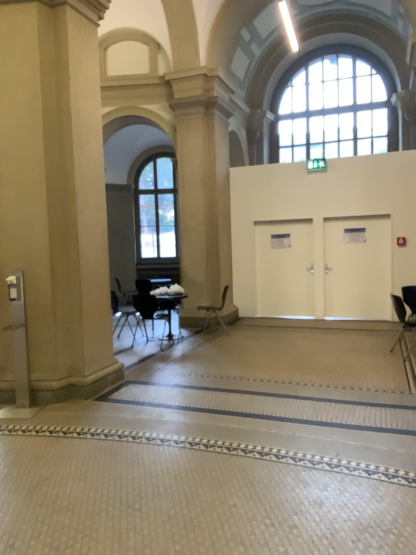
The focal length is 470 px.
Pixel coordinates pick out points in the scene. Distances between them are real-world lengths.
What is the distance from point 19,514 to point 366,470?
7.14ft

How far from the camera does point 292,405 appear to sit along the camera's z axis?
172 inches

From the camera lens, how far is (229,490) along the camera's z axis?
9.48ft

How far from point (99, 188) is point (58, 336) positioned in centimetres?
160

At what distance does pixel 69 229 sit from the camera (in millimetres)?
4785

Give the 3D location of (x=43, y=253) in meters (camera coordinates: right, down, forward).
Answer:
(-1.64, -0.22, 4.62)

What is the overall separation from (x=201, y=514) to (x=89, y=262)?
2.96 metres

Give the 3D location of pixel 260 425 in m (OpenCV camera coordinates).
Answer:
(0.43, 1.26, 3.93)

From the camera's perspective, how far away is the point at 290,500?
2.76m

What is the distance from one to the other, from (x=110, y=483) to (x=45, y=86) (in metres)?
3.73

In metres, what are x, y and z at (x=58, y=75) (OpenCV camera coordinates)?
(-1.51, -2.00, 4.67)

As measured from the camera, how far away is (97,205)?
4945mm

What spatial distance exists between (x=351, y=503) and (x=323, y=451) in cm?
68

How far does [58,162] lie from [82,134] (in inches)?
16.5

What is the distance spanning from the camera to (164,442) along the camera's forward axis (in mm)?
3631

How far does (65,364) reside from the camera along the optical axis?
189 inches

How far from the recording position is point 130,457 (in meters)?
3.38

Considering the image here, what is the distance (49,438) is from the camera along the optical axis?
376 cm
